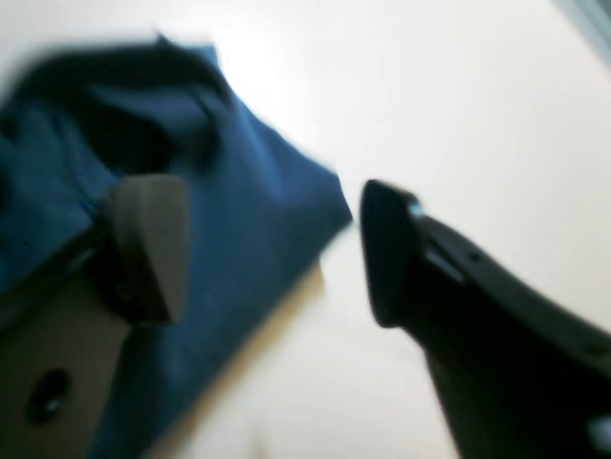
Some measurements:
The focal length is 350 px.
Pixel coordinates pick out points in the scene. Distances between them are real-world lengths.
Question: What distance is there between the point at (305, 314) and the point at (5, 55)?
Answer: ~245 mm

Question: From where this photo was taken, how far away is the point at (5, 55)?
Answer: ~191 mm

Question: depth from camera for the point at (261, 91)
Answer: ~258 mm

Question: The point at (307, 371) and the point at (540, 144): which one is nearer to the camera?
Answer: the point at (307, 371)

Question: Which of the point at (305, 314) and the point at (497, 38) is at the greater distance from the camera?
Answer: the point at (497, 38)

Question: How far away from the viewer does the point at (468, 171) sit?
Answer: ~323 mm

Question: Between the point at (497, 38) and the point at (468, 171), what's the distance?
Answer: ~170 mm

